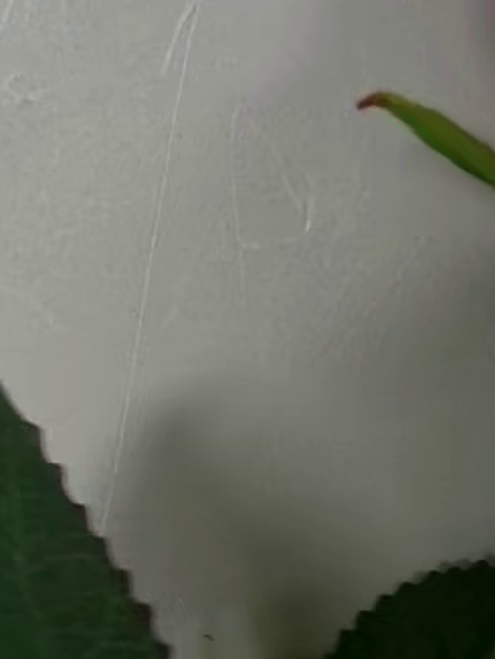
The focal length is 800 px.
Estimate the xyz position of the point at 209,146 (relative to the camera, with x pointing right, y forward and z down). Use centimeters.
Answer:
(-0.4, 8.2, -1.9)

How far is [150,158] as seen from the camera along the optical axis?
0.270 ft

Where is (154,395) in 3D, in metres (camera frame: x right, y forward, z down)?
(-0.010, 0.088, 0.007)

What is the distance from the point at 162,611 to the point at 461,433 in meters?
0.04

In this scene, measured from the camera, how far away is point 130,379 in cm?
8.8

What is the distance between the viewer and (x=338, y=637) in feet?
0.32

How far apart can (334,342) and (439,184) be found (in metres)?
0.02

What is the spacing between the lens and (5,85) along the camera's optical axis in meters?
0.08

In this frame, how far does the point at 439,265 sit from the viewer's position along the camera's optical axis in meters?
0.09

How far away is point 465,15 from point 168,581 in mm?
70

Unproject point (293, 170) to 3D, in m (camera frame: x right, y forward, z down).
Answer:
(0.005, 0.083, -0.016)

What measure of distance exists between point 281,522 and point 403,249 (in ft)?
0.11

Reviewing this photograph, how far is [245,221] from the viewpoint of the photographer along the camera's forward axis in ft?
0.28

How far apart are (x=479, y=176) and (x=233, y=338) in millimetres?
30

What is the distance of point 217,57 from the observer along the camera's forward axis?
80 mm

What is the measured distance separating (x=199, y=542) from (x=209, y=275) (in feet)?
0.10

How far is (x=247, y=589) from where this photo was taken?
94 mm

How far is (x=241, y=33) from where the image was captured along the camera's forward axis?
7.9 centimetres
